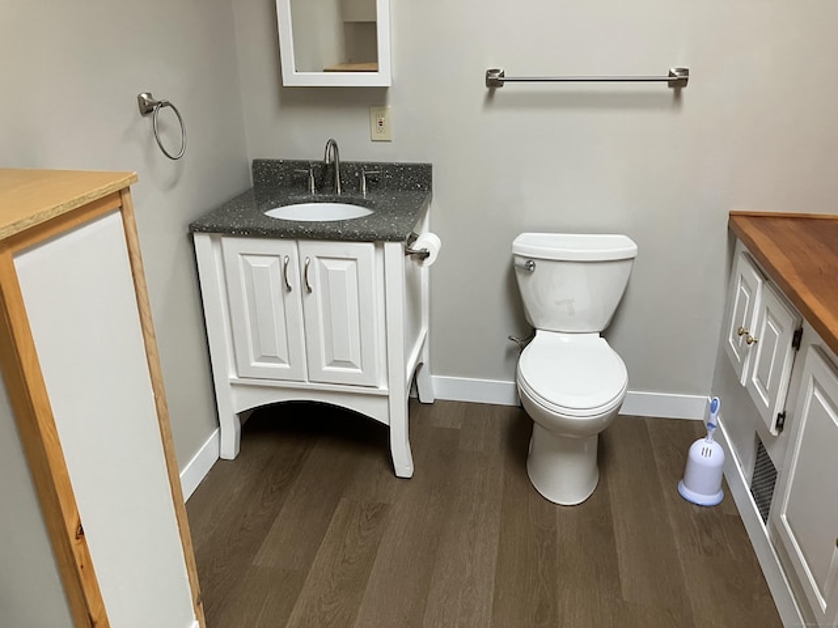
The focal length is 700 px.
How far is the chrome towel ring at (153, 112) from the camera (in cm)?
186.8
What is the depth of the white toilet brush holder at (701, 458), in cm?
217.4
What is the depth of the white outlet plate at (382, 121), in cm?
240.2
